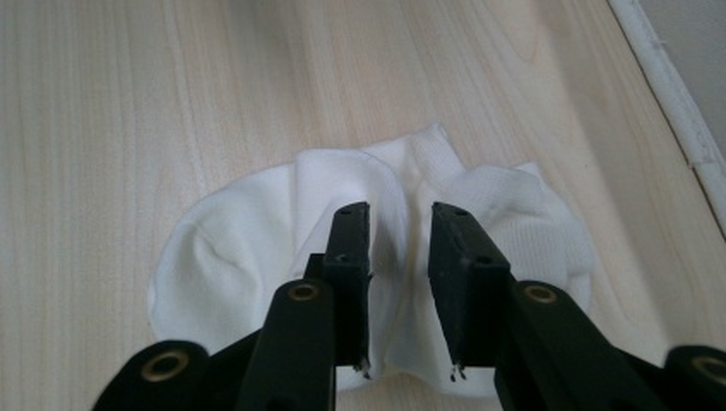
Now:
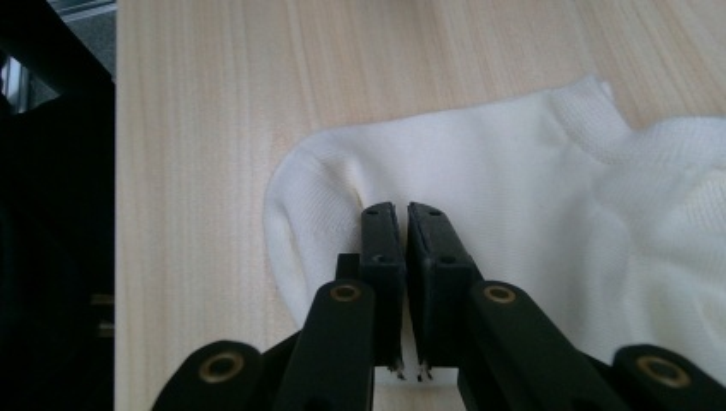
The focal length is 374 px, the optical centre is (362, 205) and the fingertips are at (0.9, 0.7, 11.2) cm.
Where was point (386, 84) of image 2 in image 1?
[263, 132]
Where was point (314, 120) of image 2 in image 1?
[197, 163]
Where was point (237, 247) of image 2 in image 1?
[121, 287]
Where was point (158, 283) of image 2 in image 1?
[37, 327]
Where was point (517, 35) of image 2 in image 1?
[377, 89]
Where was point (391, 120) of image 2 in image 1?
[266, 167]
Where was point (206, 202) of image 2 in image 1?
[90, 245]
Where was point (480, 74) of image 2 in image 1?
[344, 123]
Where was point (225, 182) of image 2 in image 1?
[110, 224]
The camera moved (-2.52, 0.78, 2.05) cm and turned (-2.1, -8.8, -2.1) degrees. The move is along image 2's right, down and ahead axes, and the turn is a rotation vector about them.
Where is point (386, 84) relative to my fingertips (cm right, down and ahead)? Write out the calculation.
Same point in image 1: (263, 132)
Lens distortion: small
With the camera's turn undone = (263, 132) rotated by (2.1, 8.8, 2.1) degrees = (325, 117)
Shift in x = 325 - 386 = -61 px
Pixels from centre = 325 - 362 = -37 px
Depth = (focal length * move right - pixels from centre * move ahead) / shift = (374 * (-2.52) - (-37) * 2.05) / (-61) = (-942.48 - (-75.85)) / (-61) = -866.63 / (-61) = 14.2 cm
Right of the camera = (x - centre x) * depth / focal length = (386 - 362) * 14.2 / 374 = 0.9 cm
Down from the camera = (y - centre y) * depth / focal length = (84 - 205) * 14.2 / 374 = -4.6 cm
Offset = (right, down, depth) - fingertips = (0.9, -4.6, 14.2) - (0.9, 0.7, 11.2) = (0.0, -5.3, 3.0) cm
Between the fingers? no
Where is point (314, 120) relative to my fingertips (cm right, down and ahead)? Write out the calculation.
Same point in image 1: (197, 163)
Lens distortion: small
With the camera's turn undone = (197, 163) rotated by (2.1, 8.8, 2.1) degrees = (263, 147)
Shift in x = 263 - 314 = -51 px
Pixels from centre = 263 - 362 = -99 px
Depth = (focal length * move right - pixels from centre * move ahead) / shift = (374 * (-2.52) - (-99) * 2.05) / (-51) = (-942.48 - (-202.95)) / (-51) = -739.53 / (-51) = 14.5 cm
Right of the camera = (x - centre x) * depth / focal length = (314 - 362) * 14.5 / 374 = -1.9 cm
Down from the camera = (y - centre y) * depth / focal length = (120 - 205) * 14.5 / 374 = -3.3 cm
Offset = (right, down, depth) - fingertips = (-1.9, -3.3, 14.5) - (0.9, 0.7, 11.2) = (-2.8, -4.0, 3.3) cm
Between the fingers? no
